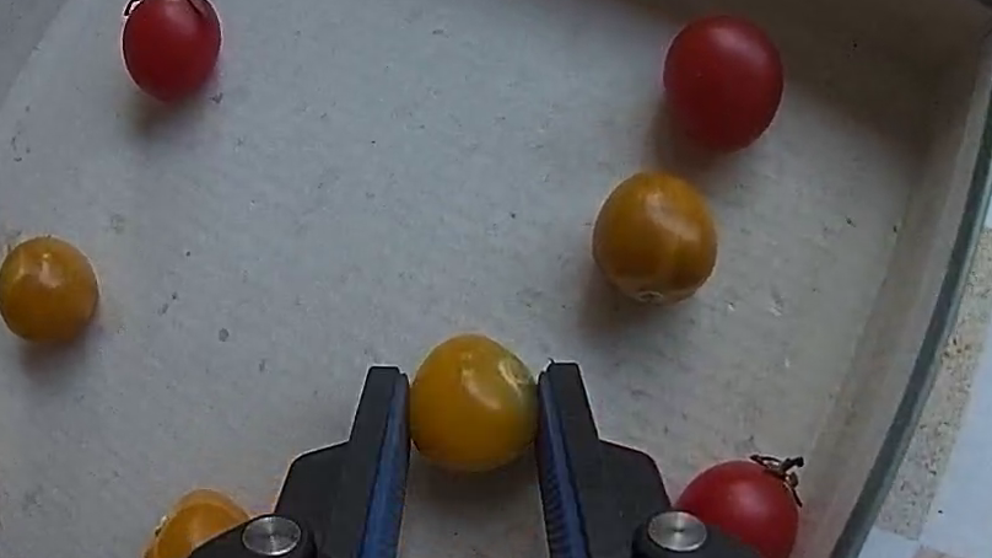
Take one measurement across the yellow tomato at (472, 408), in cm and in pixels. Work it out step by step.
Real size ≈ 2.3 cm
Edges: (472, 334), (472, 473)
Size in the image = 473 − 334 = 139 px
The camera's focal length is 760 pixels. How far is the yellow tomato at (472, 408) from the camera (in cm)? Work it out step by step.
Depth = focal length × real size / size in the image = 760 × 2.3 / 139 = 12.6 cm
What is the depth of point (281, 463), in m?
0.134
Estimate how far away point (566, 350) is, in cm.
13.2
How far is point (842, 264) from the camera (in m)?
0.129
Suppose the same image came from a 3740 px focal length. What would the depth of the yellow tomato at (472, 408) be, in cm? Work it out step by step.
Depth = focal length × real size / size in the image = 3740 × 2.3 / 139 = 61.9 cm
